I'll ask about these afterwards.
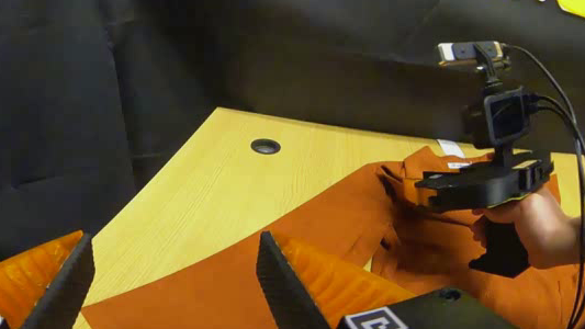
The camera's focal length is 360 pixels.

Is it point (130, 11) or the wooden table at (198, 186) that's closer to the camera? The wooden table at (198, 186).
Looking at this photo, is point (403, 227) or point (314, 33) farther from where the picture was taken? Point (314, 33).
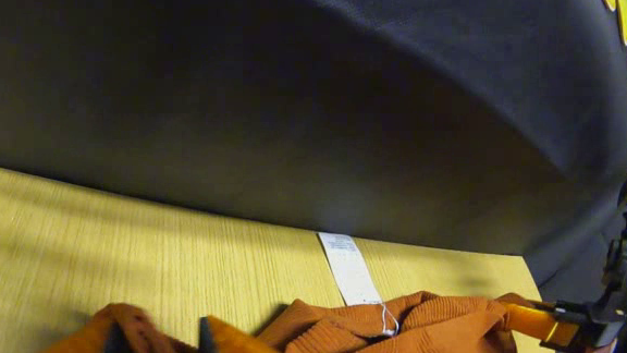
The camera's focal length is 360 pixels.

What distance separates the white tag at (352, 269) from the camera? 11.7 inches.
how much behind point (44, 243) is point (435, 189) 4.5 inches.
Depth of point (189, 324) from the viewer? 7.2 inches.
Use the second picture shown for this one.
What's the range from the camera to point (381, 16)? 5.0 inches.
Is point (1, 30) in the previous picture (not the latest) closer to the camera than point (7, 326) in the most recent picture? No.
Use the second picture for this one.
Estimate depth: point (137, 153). 6.6 inches.
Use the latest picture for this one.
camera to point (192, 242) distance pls 8.6 inches.
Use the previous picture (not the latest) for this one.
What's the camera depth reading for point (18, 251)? 23.2 inches.
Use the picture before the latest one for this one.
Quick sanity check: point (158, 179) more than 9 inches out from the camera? Yes.
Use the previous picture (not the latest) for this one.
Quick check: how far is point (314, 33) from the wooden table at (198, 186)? 14.0 inches.
